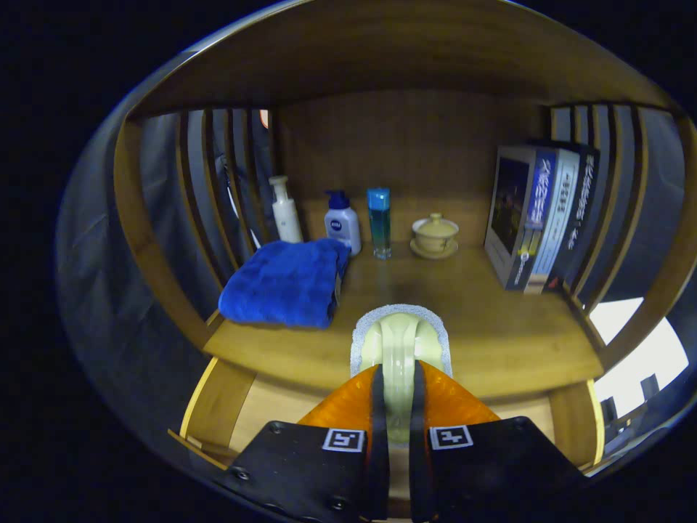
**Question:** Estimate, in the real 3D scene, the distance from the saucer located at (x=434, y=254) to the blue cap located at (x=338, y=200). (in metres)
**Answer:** Approximately 0.21 metres.

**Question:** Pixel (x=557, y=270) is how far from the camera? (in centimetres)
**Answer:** Approximately 26 centimetres.

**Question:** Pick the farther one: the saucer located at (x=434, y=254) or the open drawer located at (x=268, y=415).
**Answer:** The saucer.

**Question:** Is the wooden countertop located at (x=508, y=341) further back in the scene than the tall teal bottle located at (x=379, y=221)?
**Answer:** No.

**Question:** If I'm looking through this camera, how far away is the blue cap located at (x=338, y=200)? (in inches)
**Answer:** Approximately 17 inches.

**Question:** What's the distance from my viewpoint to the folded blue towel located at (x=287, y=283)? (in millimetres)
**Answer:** Approximately 310 millimetres.

